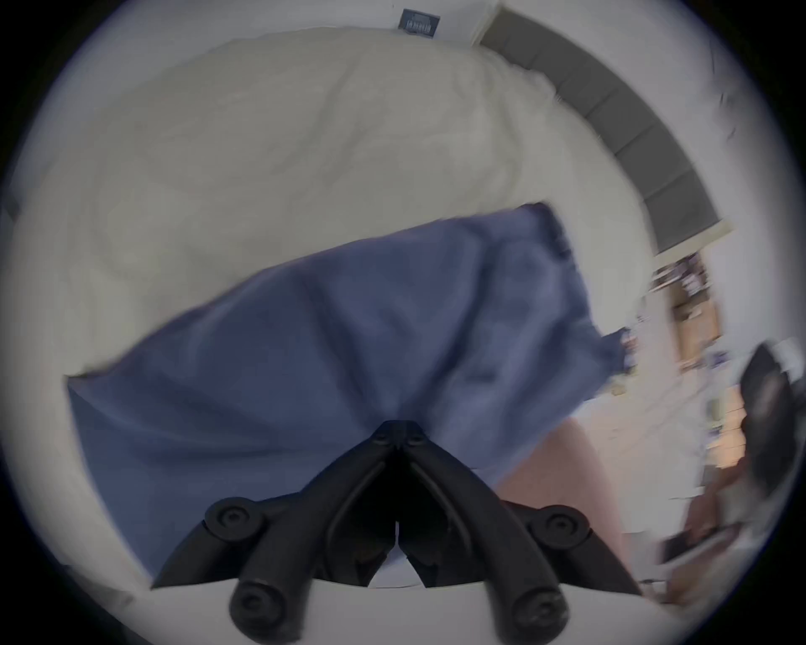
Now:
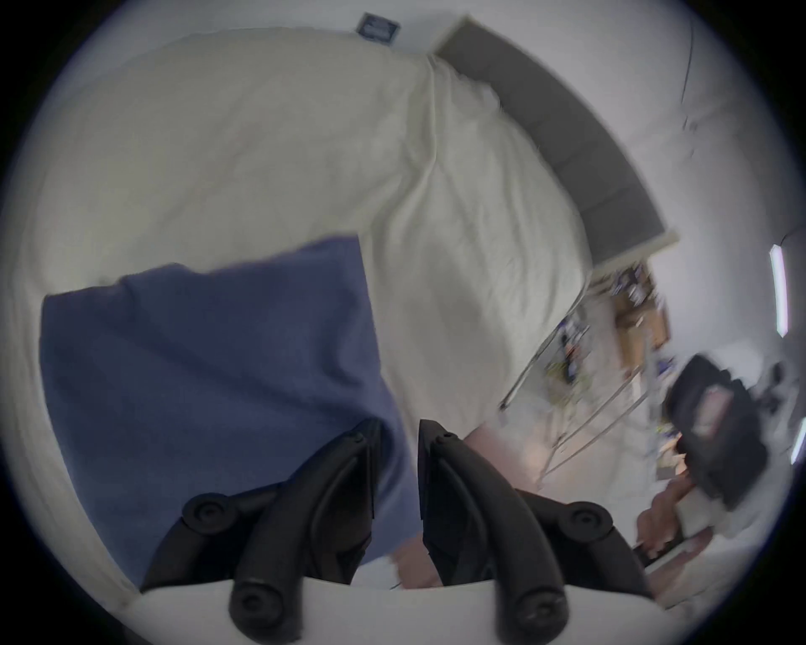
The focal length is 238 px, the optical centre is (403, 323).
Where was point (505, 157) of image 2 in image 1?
[574, 145]
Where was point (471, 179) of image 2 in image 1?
[554, 169]
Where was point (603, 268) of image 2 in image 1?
[664, 257]
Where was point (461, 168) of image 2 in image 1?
[544, 159]
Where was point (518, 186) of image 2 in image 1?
[590, 174]
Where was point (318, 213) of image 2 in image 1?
[448, 200]
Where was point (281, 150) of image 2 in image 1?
[396, 140]
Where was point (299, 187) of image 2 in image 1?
[425, 175]
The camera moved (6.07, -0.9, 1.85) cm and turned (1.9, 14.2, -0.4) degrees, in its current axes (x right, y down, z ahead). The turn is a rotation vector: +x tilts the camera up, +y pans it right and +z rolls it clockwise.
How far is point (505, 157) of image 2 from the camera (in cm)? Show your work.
In image 1: (574, 145)
Lens distortion: too large to triangulate
Estimated depth ≈ 43.9 cm
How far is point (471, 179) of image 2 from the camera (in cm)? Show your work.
In image 1: (554, 169)
Lens distortion: too large to triangulate
Estimated depth ≈ 32.1 cm
